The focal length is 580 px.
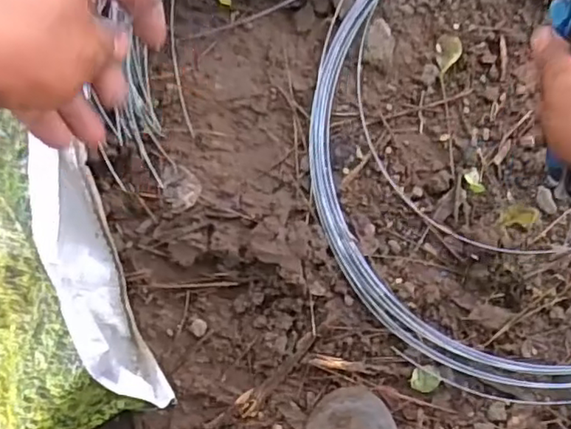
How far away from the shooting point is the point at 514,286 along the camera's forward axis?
1.821 ft

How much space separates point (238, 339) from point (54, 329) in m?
0.168

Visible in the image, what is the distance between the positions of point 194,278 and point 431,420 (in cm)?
28.0

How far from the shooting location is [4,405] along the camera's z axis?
1.701 ft

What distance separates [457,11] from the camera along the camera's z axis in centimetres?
61.8

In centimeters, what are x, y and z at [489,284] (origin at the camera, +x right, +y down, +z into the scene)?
(20.9, 7.1, 56.7)

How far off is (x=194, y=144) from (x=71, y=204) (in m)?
0.125

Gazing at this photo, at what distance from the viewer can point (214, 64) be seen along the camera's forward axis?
24.30 inches

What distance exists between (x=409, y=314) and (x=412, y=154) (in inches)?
6.51

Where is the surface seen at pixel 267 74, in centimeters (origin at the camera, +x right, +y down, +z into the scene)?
(-1.2, -13.3, 61.7)

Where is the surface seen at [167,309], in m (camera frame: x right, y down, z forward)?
(-0.115, 0.099, 0.603)

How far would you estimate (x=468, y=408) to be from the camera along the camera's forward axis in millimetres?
550

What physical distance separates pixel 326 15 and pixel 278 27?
49 mm

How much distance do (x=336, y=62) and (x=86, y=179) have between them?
26.1 cm

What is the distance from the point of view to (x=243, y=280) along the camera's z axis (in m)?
0.594

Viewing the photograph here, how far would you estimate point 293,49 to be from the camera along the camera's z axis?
24.35 inches

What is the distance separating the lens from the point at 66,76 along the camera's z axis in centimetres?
28.9

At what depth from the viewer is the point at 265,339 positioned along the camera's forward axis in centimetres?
57.8
